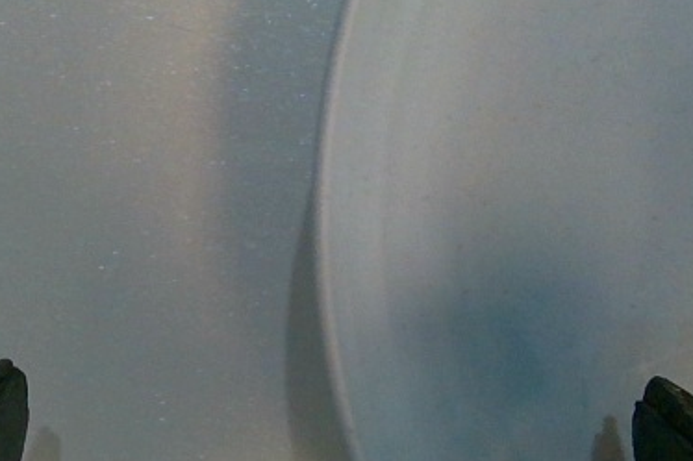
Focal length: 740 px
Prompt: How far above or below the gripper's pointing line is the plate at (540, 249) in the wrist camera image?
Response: 0.5 in up

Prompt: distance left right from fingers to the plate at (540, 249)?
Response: 1.3 in to the right

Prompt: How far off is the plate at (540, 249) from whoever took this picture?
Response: around 4.4 in

